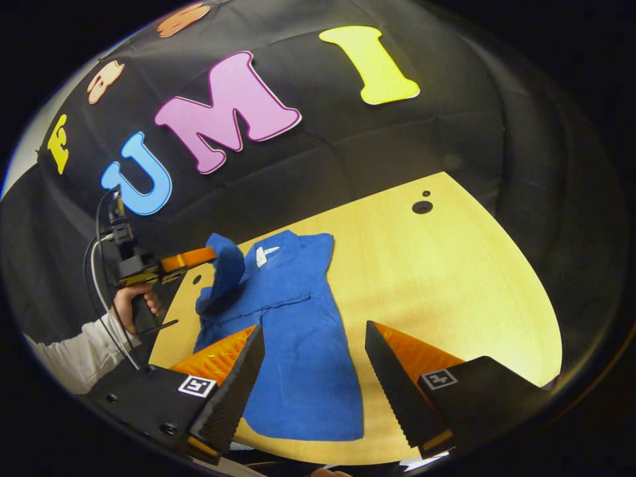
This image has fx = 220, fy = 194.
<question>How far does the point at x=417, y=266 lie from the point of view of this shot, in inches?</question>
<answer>15.2 in</answer>
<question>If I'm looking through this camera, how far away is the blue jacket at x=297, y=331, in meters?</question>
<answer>0.377 m</answer>
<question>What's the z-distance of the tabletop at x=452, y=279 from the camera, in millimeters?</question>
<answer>324 mm</answer>
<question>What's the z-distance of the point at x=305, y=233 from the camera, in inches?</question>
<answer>26.0 in</answer>
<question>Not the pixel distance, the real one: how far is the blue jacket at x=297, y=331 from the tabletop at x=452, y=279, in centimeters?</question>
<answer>31.4 cm</answer>
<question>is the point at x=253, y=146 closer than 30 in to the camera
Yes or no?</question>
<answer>yes</answer>
